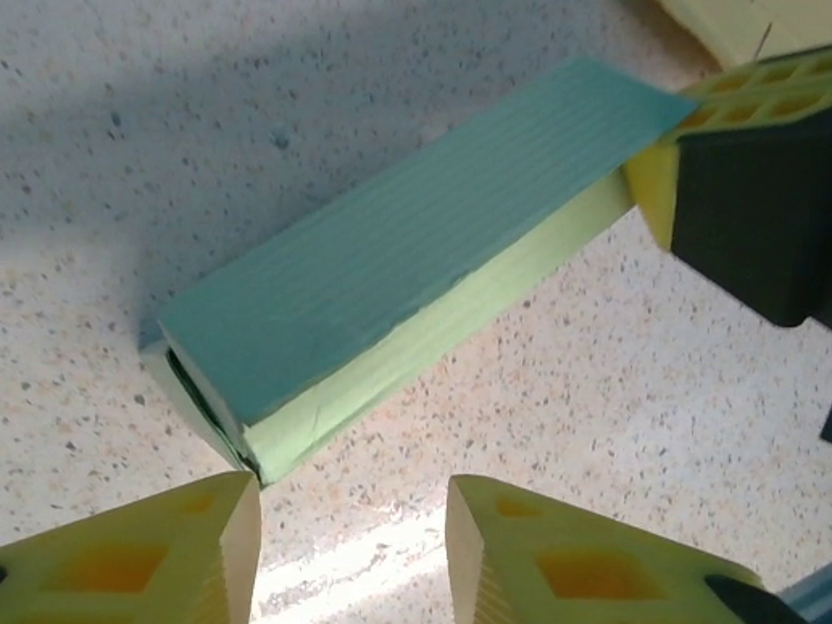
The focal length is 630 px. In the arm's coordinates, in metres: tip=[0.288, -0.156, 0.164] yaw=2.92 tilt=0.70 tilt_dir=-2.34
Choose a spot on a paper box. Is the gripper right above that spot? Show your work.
Paper box: pixel (410, 268)
Going straight down, the gripper lands at: (268, 455)
Gap right in the image ≈ 0.029 m
Gap up in the image ≈ 0.041 m
Image right, in the arm's axes = (cos(yaw), sin(yaw)) = (cos(2.92), sin(2.92)) = (-0.976, 0.220)
Image up, in the arm's axes = (-sin(yaw), cos(yaw)) = (-0.220, -0.976)
Move = gap right · image right + gap up · image up = 0.029 · (-0.976, 0.220) + 0.041 · (-0.220, -0.976) = (-0.037, -0.034) m
New position = tip + move = (0.288, -0.156) + (-0.037, -0.034) = (0.251, -0.190) m
Length of the move = √((-0.037)² + (-0.034)²) = 0.050 m
Lined up (within 0.02 m)? 0.050 ≥ 0.02, so no
